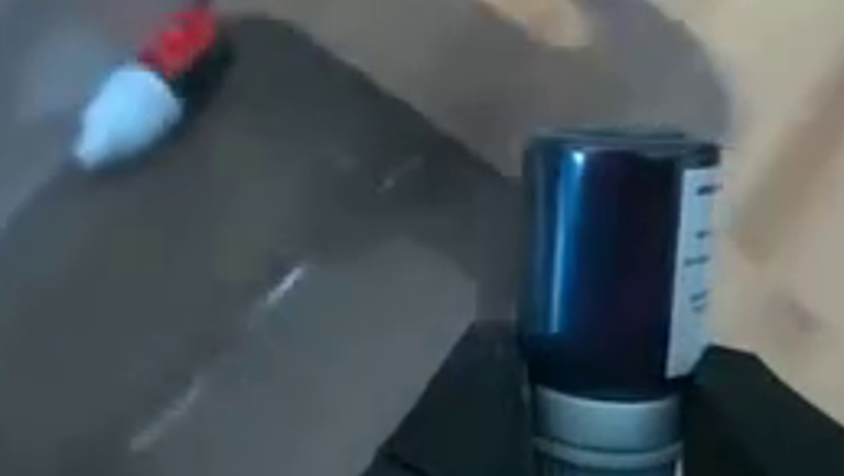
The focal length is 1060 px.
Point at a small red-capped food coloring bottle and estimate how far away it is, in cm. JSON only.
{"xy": [131, 112], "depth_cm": 25.0}
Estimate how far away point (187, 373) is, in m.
0.246
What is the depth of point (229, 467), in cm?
24.0
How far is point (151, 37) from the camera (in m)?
0.272
